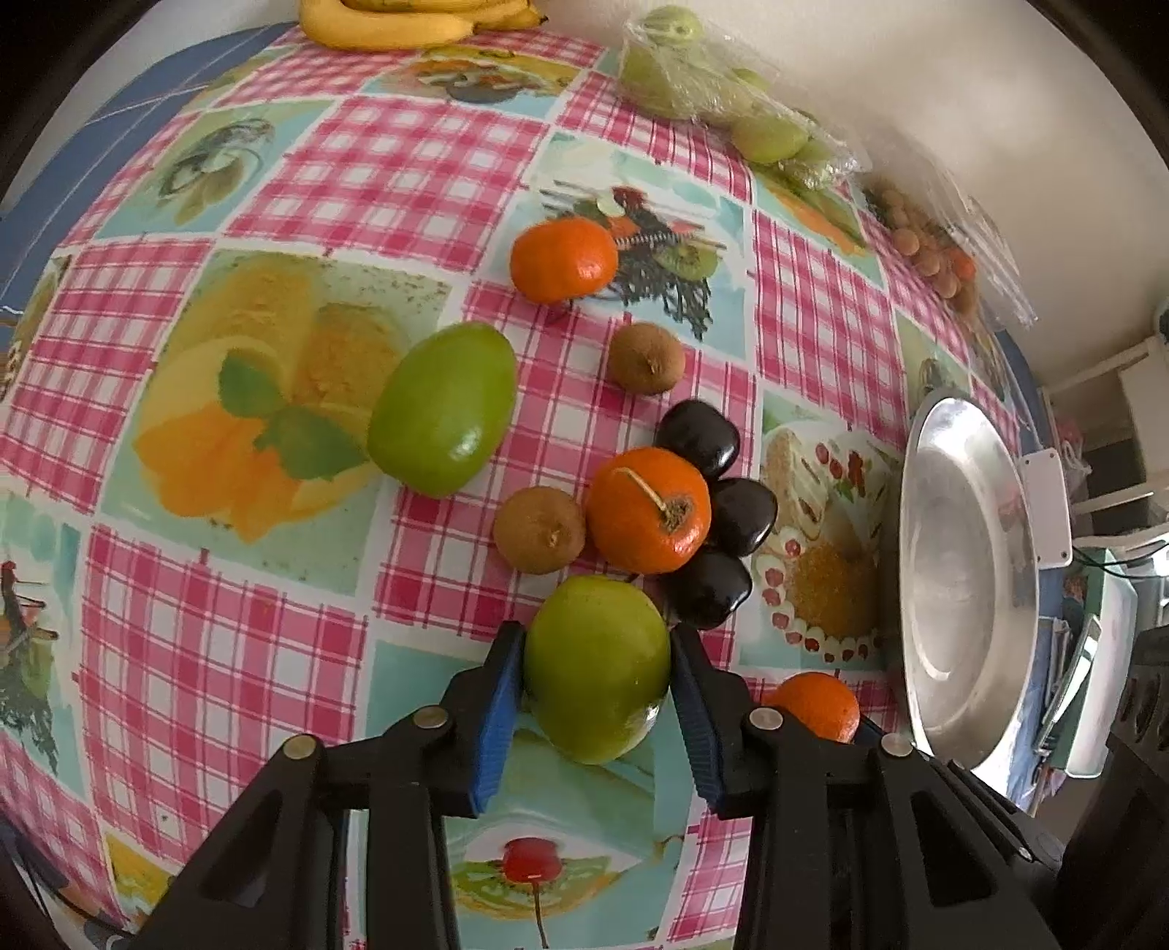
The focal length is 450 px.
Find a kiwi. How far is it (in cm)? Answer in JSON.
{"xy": [538, 532], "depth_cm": 11.7}
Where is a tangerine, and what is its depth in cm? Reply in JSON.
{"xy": [562, 259], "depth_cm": 12.7}
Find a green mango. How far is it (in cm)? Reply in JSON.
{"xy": [440, 417], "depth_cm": 10.5}
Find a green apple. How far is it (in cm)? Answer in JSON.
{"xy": [598, 641], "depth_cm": 10.2}
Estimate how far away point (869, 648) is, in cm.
17.8
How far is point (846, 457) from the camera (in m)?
0.191
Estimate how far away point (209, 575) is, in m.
0.101
